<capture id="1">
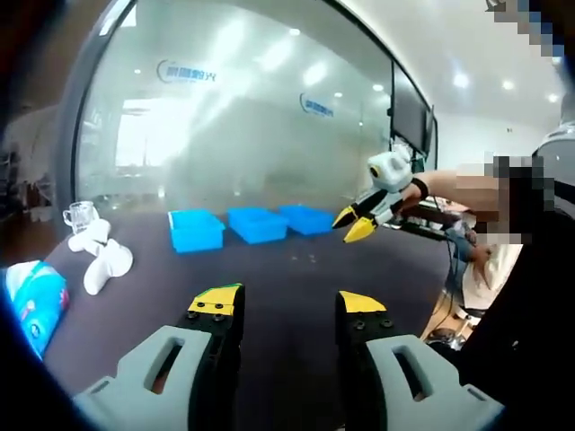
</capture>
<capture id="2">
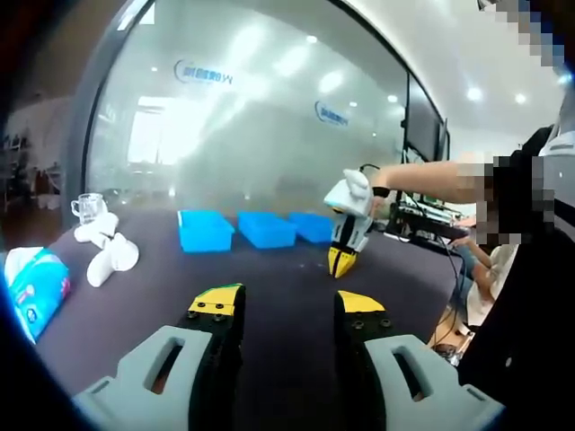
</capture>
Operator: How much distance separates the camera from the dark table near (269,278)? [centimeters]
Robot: 32.4
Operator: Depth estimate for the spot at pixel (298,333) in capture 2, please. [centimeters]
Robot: 19.9
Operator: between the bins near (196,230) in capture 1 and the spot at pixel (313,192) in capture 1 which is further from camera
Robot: spot at pixel (313,192) in capture 1
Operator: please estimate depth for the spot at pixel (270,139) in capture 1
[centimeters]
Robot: 76.8
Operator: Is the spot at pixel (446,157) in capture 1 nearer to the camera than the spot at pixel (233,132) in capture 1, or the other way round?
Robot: spot at pixel (233,132) in capture 1
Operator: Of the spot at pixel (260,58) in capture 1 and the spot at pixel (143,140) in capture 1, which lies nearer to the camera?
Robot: spot at pixel (143,140) in capture 1
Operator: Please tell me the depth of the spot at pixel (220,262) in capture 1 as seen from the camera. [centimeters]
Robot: 33.9
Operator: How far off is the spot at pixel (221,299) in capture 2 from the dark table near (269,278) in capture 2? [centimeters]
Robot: 24.5
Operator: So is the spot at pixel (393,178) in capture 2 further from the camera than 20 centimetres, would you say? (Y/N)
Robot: Y
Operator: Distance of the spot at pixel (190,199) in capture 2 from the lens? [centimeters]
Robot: 61.0
